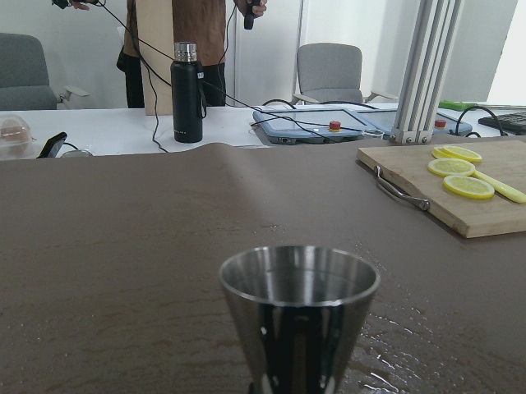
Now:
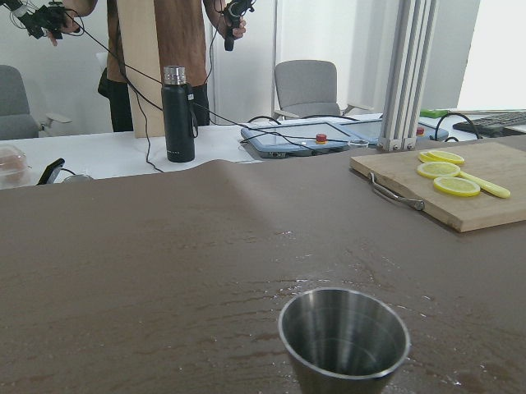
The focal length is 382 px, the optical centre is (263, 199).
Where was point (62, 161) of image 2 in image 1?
[64, 135]
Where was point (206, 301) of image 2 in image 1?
[172, 297]
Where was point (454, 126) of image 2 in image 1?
[479, 121]
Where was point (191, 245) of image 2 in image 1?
[169, 234]
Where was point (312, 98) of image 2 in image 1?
[335, 84]
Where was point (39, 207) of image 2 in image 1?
[23, 182]
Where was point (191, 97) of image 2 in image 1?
[200, 75]
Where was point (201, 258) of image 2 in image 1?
[177, 249]
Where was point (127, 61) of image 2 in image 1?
[141, 35]
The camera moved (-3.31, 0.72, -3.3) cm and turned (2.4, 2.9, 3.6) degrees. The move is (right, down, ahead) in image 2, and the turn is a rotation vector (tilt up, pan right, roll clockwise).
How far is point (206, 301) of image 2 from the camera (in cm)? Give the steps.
Same point in image 1: (172, 297)
Lens distortion: small
Without the rotation = (172, 297) rotated by (-2.4, -2.9, -3.6) degrees = (157, 322)
Disparity in x = 157 − 206 = -49 px
Pixels from centre = 157 − 263 = -106 px
Depth = (focal length × move right − pixels from centre × move ahead) / disparity = (382 × (-3.31) − (-106) × (-3.3)) / (-49) = (-1264.42 − 349.8) / (-49) = -1614.22 / (-49) = 32.9 cm
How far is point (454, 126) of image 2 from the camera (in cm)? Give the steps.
Same point in image 1: (479, 121)
Lens distortion: small
Without the rotation = (479, 121) rotated by (-2.4, -2.9, -3.6) degrees = (448, 127)
Disparity in x = 448 − 454 = -6 px, too small to triangulate
Estimated depth ≈ 133.0 cm
